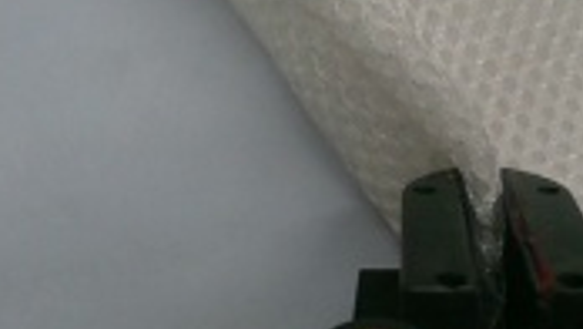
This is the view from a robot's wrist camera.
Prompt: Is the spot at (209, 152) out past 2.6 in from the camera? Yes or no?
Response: Yes.

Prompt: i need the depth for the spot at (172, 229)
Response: Depth: 4.9 in.

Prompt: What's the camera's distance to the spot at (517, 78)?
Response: About 5.3 in.

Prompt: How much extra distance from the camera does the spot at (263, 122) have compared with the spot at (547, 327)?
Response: About 1.9 in.

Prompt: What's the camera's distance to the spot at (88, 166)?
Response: Roughly 5.1 in from the viewpoint.

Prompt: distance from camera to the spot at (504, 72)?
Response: The depth is 5.2 in.

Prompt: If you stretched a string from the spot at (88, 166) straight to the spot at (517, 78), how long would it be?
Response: It comes to 3.1 in.

